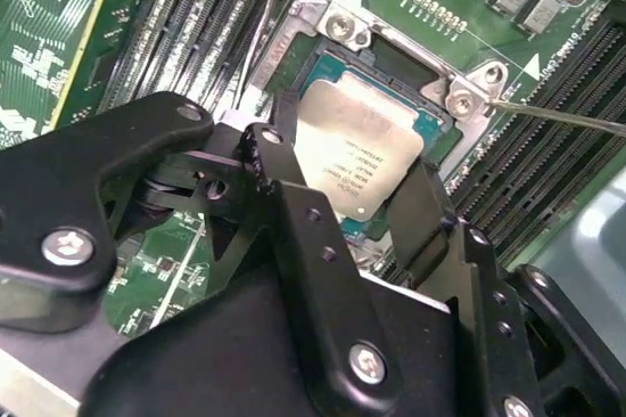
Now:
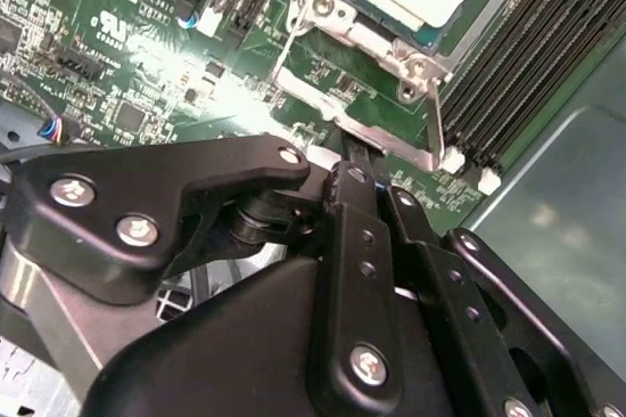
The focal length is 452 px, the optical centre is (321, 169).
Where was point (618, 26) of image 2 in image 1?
[565, 212]
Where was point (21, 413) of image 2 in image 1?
out of view
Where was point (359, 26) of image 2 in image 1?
hidden
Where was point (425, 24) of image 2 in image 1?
[347, 218]
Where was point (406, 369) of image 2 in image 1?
on the gripper
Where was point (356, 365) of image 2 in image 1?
on the gripper
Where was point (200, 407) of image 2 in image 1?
on the gripper
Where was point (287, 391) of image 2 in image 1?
on the gripper
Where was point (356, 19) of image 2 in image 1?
hidden
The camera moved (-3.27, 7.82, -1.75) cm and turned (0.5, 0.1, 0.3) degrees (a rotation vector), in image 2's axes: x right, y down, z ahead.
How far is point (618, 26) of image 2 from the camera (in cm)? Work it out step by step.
In image 1: (565, 212)
Lens distortion: small
Corrected for the turn = (565, 212) rotated by (-0.5, -0.1, -0.3) degrees = (564, 215)
Shift in y = 215 − 26 = 189 px
Pixels from centre = 215 − 169 = 46 px
Depth = (focal length × move down − pixels from centre × move ahead) ÷ shift = (452 × 7.82 − 46 × (-1.75)) ÷ 189 = (3534.64 − (-80.5)) ÷ 189 = 3615.14 ÷ 189 = 19.1 cm
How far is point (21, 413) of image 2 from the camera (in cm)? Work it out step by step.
In image 1: out of view, so can't triangulate
Depth by eye ≈ 17.3 cm
